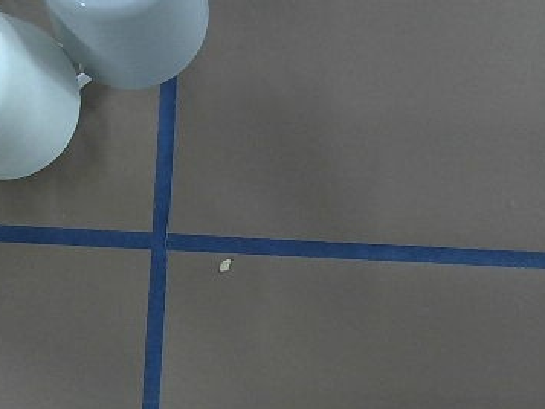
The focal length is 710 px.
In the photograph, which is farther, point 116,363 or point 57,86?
point 116,363

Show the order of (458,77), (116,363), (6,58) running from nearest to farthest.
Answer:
(6,58)
(116,363)
(458,77)

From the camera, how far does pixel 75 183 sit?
41.2 cm

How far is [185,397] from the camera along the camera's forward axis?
402mm

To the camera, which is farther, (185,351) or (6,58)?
(185,351)

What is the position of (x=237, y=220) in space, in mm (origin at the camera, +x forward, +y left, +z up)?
(415, 21, -9)

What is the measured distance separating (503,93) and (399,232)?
0.104 m

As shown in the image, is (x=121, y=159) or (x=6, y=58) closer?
(x=6, y=58)

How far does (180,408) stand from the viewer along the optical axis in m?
0.401

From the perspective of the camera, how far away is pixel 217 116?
42.1 cm

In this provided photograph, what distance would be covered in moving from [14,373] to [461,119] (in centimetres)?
30.0

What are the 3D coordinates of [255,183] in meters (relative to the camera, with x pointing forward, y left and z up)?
(0.418, 0.010, 0.012)

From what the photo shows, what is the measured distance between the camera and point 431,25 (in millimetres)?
434

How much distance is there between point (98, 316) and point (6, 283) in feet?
0.185

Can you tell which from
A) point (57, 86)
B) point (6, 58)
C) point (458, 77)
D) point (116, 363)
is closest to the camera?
point (6, 58)

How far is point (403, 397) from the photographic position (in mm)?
409

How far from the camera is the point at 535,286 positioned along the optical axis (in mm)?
420

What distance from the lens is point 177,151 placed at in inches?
16.44

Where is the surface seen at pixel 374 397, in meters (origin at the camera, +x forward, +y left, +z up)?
(0.408, -0.059, -0.112)

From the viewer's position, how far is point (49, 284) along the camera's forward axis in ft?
1.328

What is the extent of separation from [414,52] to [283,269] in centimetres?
15.1

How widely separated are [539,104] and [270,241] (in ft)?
0.589
